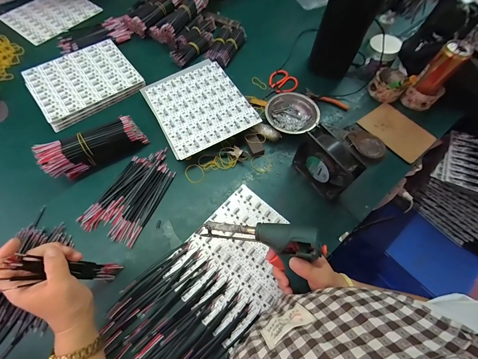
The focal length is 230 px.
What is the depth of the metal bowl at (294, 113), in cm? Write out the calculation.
Edge pixels: (264, 112), (320, 112)
True span ≈ 13.8 cm
Span in pixels = 320 - 264 = 56 px
Distance from the camera = focal length * true span / span in pixels = 230 * 13.8 / 56 = 56.7 cm
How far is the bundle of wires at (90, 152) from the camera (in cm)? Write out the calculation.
Edge pixels: (40, 168), (144, 134)
True span ≈ 23.2 cm
Span in pixels = sqrt((144 - 40)^2 + (168 - 134)^2) = 109 px
Distance from the camera = focal length * true span / span in pixels = 230 * 23.2 / 109 = 49.0 cm
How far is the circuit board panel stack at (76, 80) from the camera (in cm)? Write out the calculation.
Edge pixels: (37, 105), (127, 59)
True span ≈ 26.9 cm
Span in pixels = sqrt((127 - 37)^2 + (105 - 59)^2) = 101 px
Distance from the camera = focal length * true span / span in pixels = 230 * 26.9 / 101 = 61.3 cm
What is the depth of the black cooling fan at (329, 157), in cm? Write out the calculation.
Edge pixels: (306, 135), (352, 182)
True span ≈ 13.3 cm
Span in pixels = sqrt((352 - 306)^2 + (182 - 135)^2) = 66 px
Distance from the camera = focal length * true span / span in pixels = 230 * 13.3 / 66 = 46.3 cm
